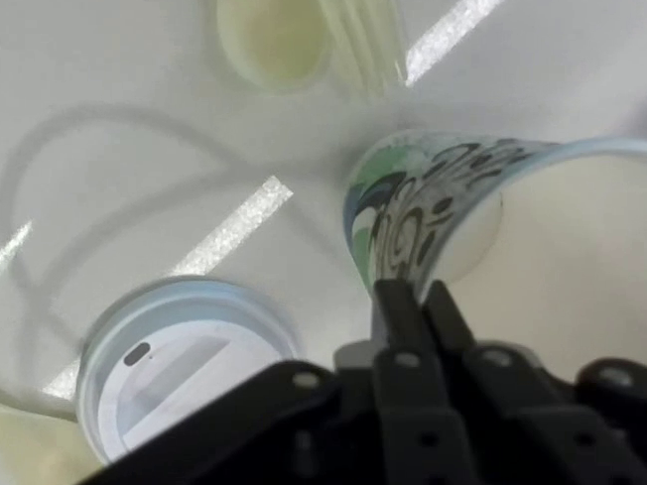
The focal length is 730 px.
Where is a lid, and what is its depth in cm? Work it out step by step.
Position in the image: (193, 334)
Opposite edges: (79, 402), (263, 297)
Span in the image = sqrt((263 - 79)^2 + (402 - 297)^2) = 212 px
Real span ≈ 8.1 cm
Distance from the camera = focal length * real span / span in the image = 730 * 8.1 / 212 = 27.9 cm
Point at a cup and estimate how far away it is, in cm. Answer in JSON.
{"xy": [584, 243], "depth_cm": 21.8}
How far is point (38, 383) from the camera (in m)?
0.290
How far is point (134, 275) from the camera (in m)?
0.282
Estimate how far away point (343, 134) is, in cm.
27.7
